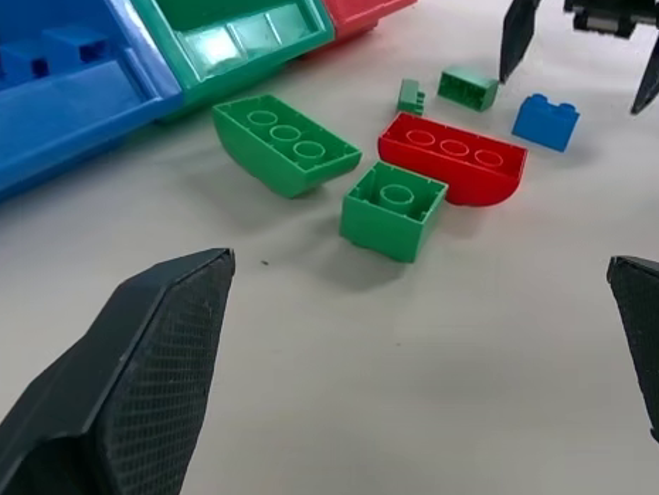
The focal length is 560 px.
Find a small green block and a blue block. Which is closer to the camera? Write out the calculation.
Small green block: pixel (285, 149), depth ~ 22.5 cm
Blue block: pixel (546, 124), depth ~ 29.4 cm
Depths: 22.5 < 29.4
Closer to the camera: small green block
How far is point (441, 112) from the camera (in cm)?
31.3
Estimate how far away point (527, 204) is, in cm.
24.8
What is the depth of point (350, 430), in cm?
14.4
